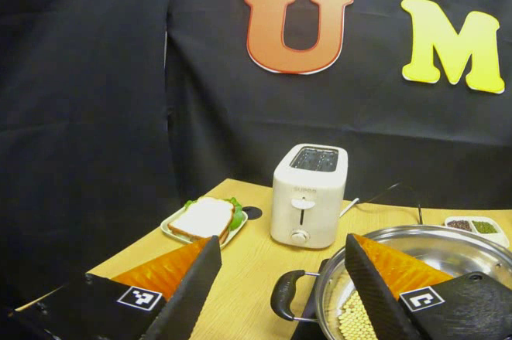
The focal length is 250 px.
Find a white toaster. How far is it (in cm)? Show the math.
Location: (310, 171)
Edges: (272, 190), (342, 200)
Size in the image = sqrt((342 - 272)^2 + (200 - 190)^2) = 71 px
Actual size ≈ 11.4 cm
Distance = focal length * actual size / size in the image = 250 * 11.4 / 71 = 40.1 cm
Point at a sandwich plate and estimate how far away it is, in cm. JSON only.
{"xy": [170, 232], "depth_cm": 37.9}
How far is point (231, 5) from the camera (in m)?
0.661
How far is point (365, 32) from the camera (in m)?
0.617
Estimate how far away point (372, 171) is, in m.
0.664
